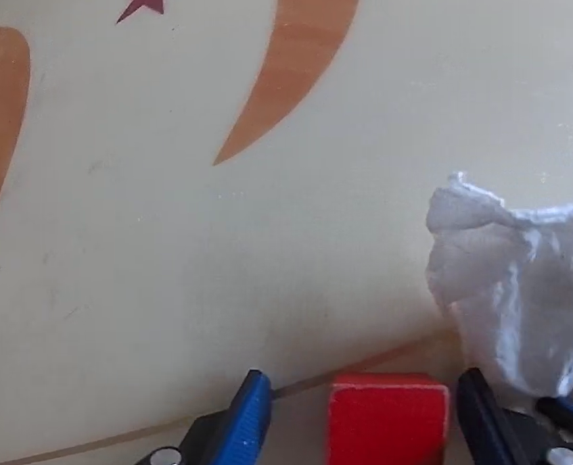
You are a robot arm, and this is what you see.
<question>For this photo, is the red block at (x=385, y=432) or the tabletop at (x=130, y=249) closer to the camera?</question>
<answer>The red block</answer>
<question>Who's closer to the camera, the spot at pixel (x=63, y=326) or the spot at pixel (x=375, y=455)?</question>
<answer>The spot at pixel (x=375, y=455)</answer>
<question>What's the distance to the spot at pixel (x=438, y=25) from the camera position? No need to be exact.</question>
<answer>Around 143 mm</answer>
<question>i need the depth for the spot at pixel (x=85, y=136)
No need to be exact.</question>
<answer>Around 160 mm</answer>
<question>Estimate the camera's range to the spot at pixel (x=563, y=266). No need to be exact.</question>
<answer>Around 83 mm</answer>
<question>is the spot at pixel (x=425, y=128) nearer to camera compared to the spot at pixel (x=522, y=422)</question>
<answer>No</answer>
